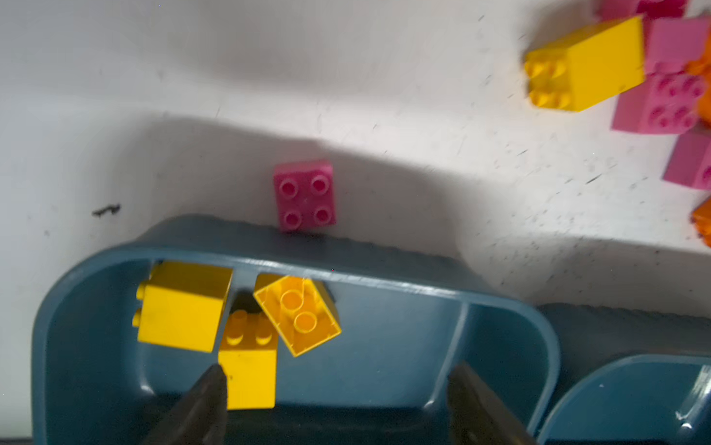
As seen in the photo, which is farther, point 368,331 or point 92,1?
point 368,331

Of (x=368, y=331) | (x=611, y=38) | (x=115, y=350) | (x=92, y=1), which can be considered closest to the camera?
(x=92, y=1)

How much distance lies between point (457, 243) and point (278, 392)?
0.515ft

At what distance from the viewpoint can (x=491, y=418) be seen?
0.078m

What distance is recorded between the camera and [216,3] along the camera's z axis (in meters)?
0.150

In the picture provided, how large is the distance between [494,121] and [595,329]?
13.4 cm

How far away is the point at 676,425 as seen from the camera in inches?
13.09

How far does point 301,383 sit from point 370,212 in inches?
4.96

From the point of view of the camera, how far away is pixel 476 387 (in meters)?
0.087

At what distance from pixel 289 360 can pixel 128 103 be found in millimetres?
177

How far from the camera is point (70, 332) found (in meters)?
0.140

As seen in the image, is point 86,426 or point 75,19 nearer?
point 75,19

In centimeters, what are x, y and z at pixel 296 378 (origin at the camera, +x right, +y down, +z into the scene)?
(-4.2, 10.0, 23.7)

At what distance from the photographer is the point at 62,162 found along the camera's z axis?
162 millimetres

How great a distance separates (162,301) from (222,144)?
0.082 metres

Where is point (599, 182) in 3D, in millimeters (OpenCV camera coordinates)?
(162, -26, 228)

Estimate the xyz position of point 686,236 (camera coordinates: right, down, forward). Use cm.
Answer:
(24.3, 0.8, 25.8)

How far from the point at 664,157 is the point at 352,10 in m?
0.226

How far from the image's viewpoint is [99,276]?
13.3 centimetres

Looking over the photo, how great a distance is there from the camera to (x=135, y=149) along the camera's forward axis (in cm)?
16.7

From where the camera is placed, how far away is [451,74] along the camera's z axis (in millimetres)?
184

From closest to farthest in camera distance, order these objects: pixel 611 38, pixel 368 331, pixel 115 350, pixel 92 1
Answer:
1. pixel 92 1
2. pixel 611 38
3. pixel 115 350
4. pixel 368 331

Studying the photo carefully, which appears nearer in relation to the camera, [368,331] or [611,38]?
[611,38]
